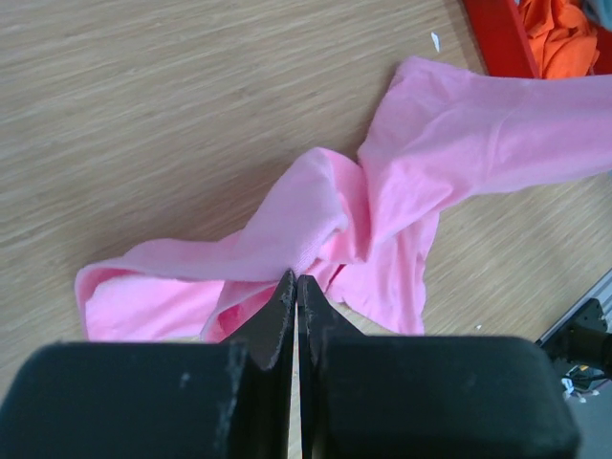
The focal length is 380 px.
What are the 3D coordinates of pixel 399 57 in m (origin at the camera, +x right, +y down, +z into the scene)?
(0.128, -0.242, 0.519)

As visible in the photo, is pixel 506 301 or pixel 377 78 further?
pixel 506 301

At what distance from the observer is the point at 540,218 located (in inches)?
24.94

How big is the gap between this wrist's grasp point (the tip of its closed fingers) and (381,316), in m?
0.365

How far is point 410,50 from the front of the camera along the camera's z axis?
52.8 centimetres

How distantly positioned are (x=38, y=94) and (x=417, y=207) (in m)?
0.392

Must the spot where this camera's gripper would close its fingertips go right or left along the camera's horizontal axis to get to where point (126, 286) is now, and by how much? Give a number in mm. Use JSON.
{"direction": "left", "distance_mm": 165}

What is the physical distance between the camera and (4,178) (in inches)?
13.39

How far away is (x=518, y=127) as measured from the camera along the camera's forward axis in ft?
1.135

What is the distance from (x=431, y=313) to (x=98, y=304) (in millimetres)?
420

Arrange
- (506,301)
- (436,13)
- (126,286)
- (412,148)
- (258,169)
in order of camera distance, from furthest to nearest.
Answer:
(506,301), (436,13), (258,169), (412,148), (126,286)

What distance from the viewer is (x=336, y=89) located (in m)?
0.479

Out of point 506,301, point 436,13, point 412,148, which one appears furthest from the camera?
point 506,301

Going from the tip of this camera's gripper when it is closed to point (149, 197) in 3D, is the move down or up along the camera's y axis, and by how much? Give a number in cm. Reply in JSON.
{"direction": "up", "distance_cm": 5.4}

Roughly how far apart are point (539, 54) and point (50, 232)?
28.82 inches

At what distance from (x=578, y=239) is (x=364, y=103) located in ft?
1.597

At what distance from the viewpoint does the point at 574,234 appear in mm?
669

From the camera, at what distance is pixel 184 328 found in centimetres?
36.4

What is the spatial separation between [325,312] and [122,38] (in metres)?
0.406

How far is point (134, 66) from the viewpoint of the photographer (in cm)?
38.5

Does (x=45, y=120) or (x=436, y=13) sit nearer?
(x=45, y=120)

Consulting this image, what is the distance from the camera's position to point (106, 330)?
352 mm

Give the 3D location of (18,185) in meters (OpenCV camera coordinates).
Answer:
(-0.267, -0.042, 0.344)

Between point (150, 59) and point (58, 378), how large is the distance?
0.433 metres

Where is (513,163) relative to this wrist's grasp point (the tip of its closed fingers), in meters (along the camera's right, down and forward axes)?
(0.194, -0.081, 0.196)

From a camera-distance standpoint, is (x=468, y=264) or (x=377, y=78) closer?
(x=377, y=78)

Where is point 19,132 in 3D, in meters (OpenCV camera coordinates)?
(-0.267, -0.092, 0.345)
